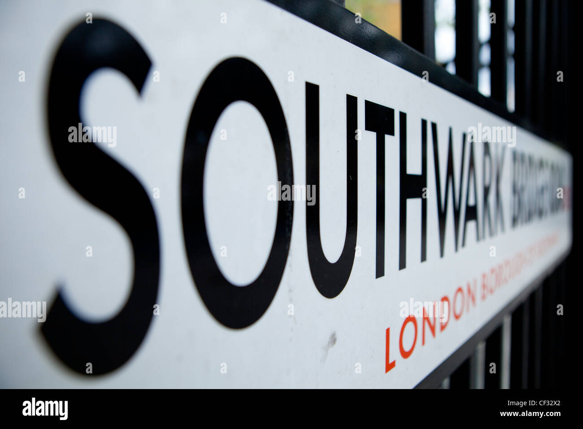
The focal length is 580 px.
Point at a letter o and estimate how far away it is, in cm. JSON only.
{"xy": [192, 209], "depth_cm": 18.5}
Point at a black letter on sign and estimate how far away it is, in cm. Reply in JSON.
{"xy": [97, 188], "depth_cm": 16.6}
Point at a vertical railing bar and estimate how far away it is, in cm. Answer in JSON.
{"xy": [525, 342], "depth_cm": 62.2}
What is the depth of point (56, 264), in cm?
16.0
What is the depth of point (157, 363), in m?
0.178
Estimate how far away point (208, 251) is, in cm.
19.0
